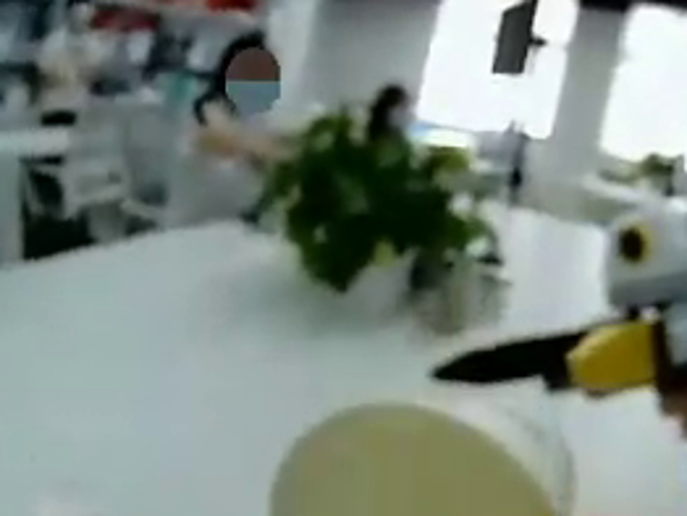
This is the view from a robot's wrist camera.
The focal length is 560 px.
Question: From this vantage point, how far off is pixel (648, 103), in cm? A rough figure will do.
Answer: 440 centimetres.

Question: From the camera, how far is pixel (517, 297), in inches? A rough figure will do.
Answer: 41 inches.

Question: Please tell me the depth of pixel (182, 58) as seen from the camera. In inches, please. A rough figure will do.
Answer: 147 inches.

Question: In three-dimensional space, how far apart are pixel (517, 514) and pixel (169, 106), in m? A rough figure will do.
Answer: 2.54 metres.

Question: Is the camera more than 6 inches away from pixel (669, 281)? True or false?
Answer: True.

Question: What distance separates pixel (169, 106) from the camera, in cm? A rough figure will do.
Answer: 238 centimetres.

